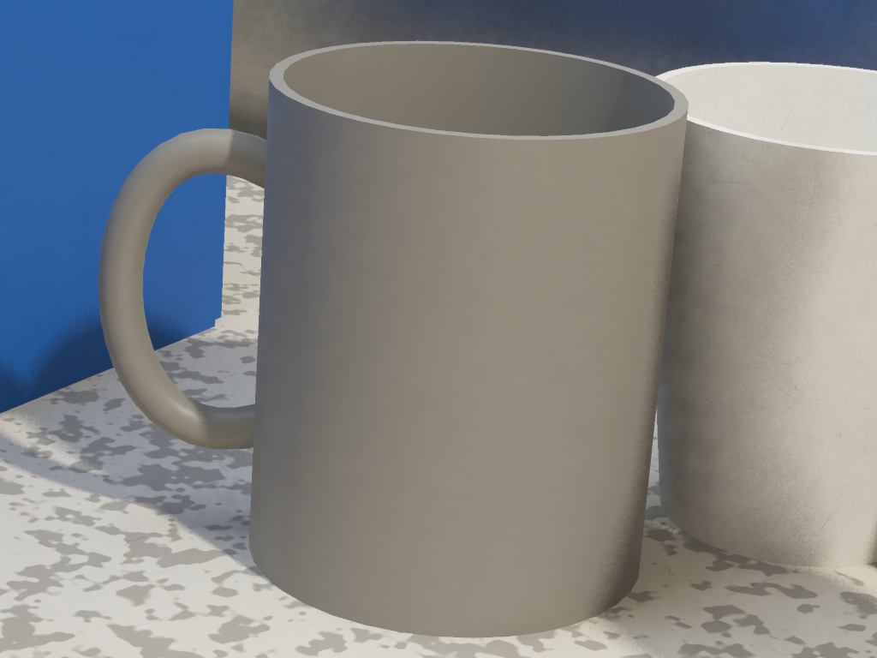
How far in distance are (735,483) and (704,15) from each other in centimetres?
26.3

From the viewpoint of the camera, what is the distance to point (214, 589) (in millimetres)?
500

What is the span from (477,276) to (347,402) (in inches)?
1.61

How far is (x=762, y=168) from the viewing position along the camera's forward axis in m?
0.494

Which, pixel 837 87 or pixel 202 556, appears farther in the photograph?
pixel 837 87

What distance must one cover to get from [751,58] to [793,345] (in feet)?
0.834

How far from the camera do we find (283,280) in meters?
0.483

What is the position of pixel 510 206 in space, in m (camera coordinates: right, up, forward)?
(0.014, 0.025, 0.454)

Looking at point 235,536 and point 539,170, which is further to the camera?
point 235,536

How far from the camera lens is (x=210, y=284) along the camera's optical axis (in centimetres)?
65.8

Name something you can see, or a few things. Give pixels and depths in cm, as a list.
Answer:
- mug (437, 328): 46.3 cm

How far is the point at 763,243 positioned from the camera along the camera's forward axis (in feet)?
1.643

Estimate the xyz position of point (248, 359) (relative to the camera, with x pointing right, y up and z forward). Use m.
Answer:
(-0.054, -0.009, 0.640)

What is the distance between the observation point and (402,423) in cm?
47.1

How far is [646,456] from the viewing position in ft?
1.652

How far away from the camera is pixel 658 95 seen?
506 mm

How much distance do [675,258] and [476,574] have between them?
9.3 cm

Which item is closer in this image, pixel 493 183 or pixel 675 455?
pixel 493 183
